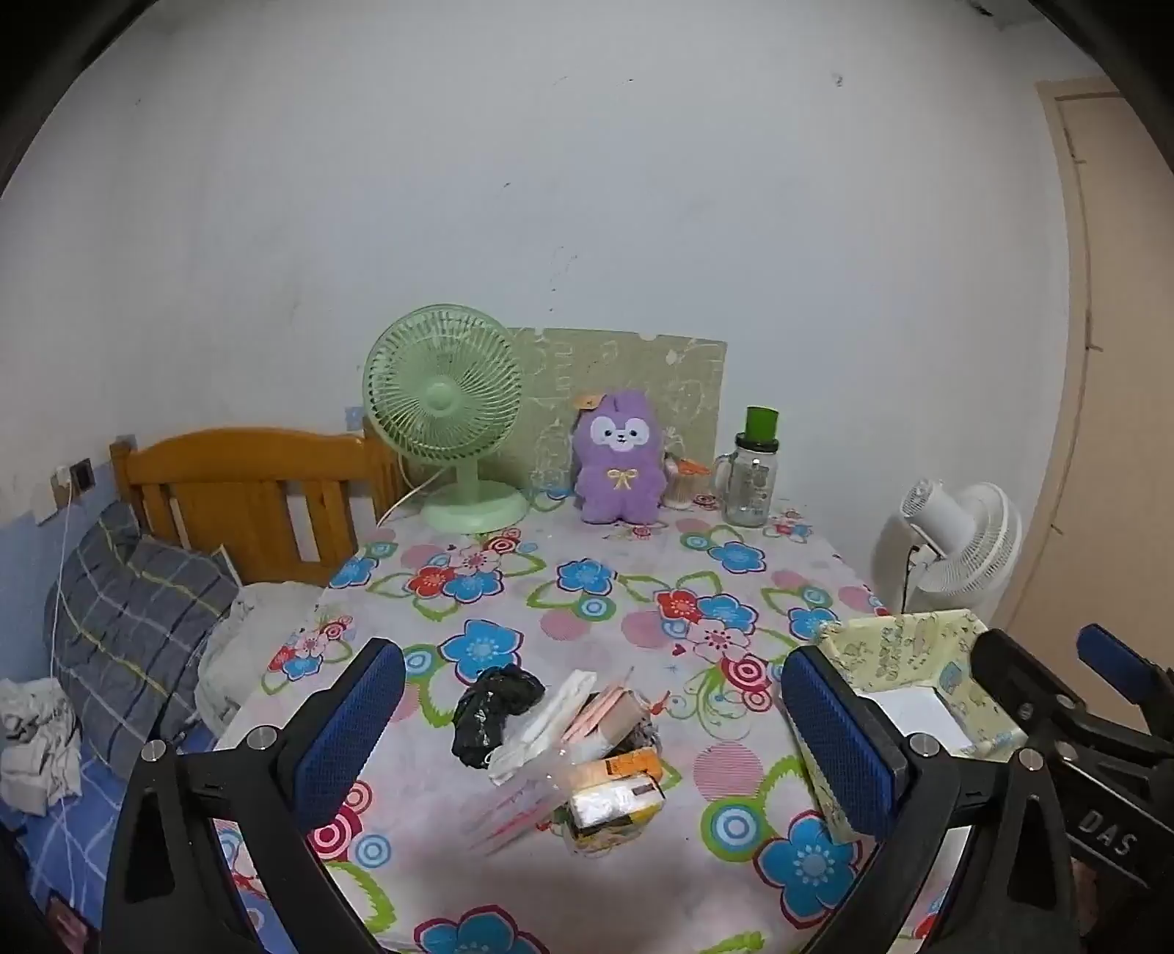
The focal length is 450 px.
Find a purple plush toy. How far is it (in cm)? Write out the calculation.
Pixel: (617, 439)
Edge pixels: (579, 459), (662, 456)
Span in the image = sqrt((662 - 579)**2 + (459 - 456)**2) = 83 px
Actual span ~ 13.2 cm
Distance from the camera = focal length * actual span / span in the image = 450 * 13.2 / 83 = 71.6 cm
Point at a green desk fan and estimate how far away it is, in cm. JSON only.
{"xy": [442, 376], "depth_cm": 50.9}
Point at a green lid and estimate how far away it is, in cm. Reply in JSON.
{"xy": [760, 419], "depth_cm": 64.5}
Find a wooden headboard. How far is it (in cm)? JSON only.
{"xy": [226, 478], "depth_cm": 74.3}
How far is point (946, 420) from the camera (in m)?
0.77
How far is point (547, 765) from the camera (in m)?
0.22
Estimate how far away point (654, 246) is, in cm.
65.2
